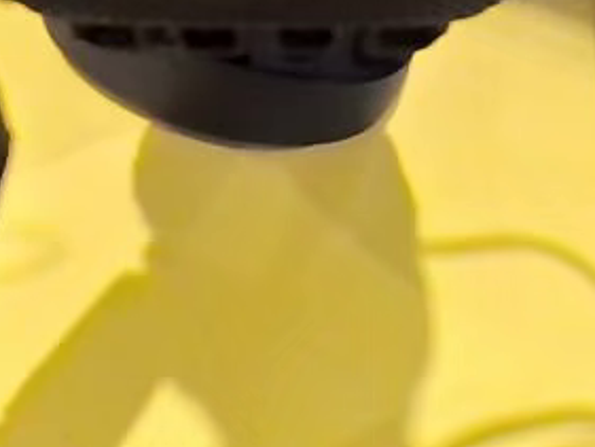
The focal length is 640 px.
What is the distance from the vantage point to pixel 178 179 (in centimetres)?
19.6

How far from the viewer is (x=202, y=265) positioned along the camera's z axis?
0.184 m

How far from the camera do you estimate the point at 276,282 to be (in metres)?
0.189

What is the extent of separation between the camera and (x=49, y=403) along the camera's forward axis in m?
0.152

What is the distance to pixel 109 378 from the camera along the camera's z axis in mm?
159

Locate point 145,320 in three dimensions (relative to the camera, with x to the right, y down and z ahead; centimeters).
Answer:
(-4.0, 2.6, 17.0)

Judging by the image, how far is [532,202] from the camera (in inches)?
9.27

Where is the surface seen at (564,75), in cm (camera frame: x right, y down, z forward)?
(10.9, -6.2, 27.8)

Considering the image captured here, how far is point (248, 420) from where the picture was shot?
166 millimetres

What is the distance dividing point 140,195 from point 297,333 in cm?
6.0

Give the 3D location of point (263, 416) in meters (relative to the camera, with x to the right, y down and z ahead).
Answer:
(-0.009, 0.048, 0.168)

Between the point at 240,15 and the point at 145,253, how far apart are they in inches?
5.18

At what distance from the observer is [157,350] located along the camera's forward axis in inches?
6.58

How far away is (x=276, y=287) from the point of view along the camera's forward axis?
0.188 meters
